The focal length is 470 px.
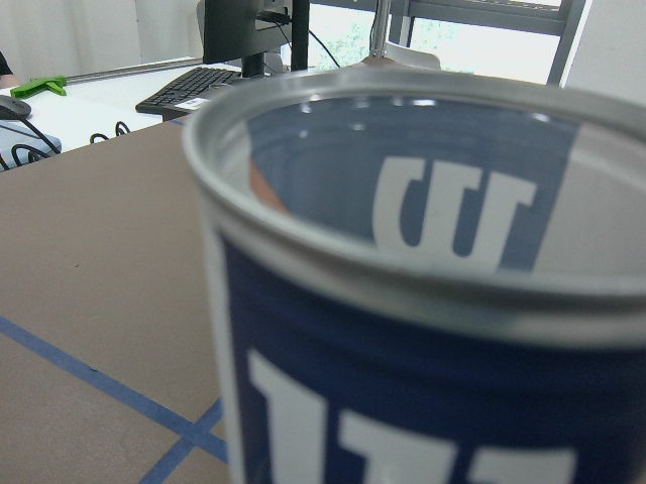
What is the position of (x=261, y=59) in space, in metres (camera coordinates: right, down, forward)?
(-0.156, -0.470, 1.196)

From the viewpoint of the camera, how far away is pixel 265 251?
4.55 inches

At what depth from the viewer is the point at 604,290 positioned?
11.3cm

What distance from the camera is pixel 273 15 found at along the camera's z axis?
111.8cm

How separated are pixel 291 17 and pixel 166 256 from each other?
96.0 cm

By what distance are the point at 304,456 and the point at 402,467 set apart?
0.098ft

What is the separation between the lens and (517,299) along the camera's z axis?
0.366 ft

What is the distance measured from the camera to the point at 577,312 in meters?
0.114

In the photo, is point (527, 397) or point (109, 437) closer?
point (527, 397)

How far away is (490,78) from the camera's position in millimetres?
233

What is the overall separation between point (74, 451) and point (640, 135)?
0.302 meters

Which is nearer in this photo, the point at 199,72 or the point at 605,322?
the point at 605,322

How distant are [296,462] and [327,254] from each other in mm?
74

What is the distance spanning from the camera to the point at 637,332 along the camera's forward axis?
0.116 meters

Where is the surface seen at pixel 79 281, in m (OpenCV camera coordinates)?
(-0.191, 0.030, 0.367)

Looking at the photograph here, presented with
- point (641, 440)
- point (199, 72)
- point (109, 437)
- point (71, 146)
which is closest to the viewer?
point (641, 440)

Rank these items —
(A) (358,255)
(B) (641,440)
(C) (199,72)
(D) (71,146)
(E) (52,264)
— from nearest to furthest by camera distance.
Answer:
(A) (358,255)
(B) (641,440)
(E) (52,264)
(D) (71,146)
(C) (199,72)

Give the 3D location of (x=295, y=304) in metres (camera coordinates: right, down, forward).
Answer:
(-0.007, 0.015, 0.116)

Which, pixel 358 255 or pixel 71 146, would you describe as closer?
pixel 358 255

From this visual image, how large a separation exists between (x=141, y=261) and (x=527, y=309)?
0.349 meters

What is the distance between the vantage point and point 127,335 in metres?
0.322

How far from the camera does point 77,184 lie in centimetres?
50.7

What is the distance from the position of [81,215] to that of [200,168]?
14.41 inches
